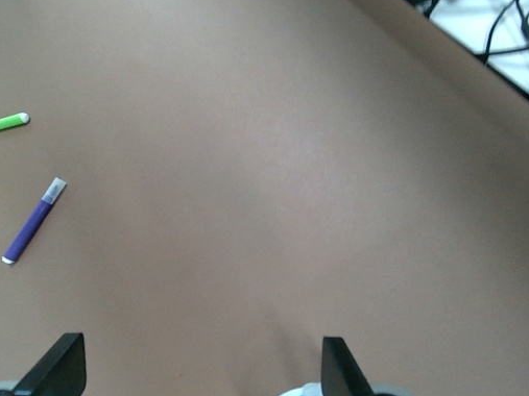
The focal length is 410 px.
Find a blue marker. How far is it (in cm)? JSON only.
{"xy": [45, 206], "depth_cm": 54.1}
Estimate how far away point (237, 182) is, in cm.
46.1
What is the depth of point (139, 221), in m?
0.49
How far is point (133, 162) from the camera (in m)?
0.52
